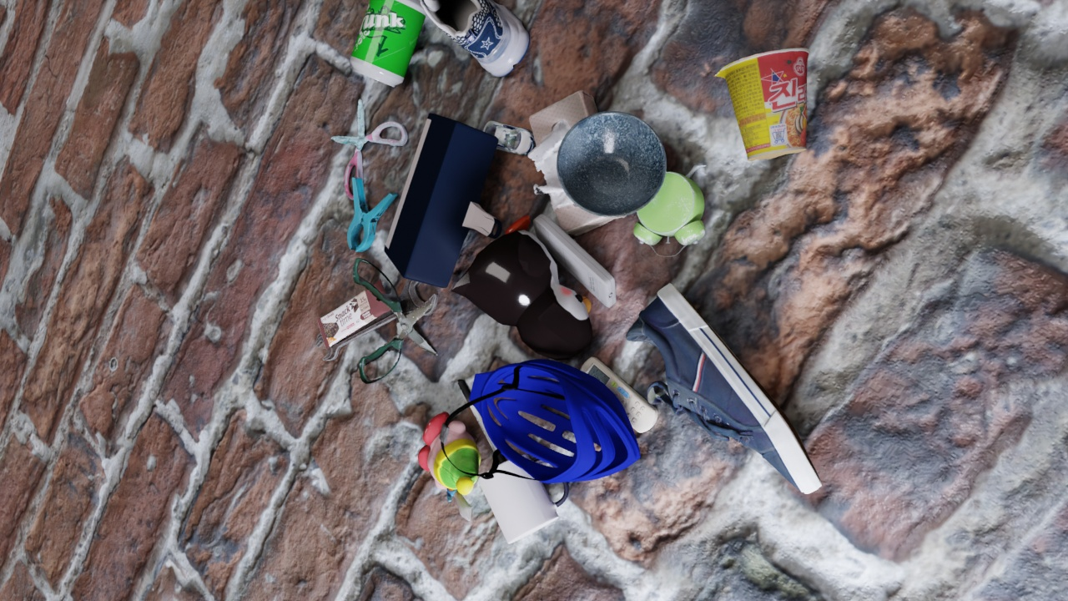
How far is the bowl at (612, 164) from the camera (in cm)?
97.7
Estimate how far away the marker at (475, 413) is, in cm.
114.0
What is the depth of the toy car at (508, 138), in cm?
112.2
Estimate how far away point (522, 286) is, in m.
0.96
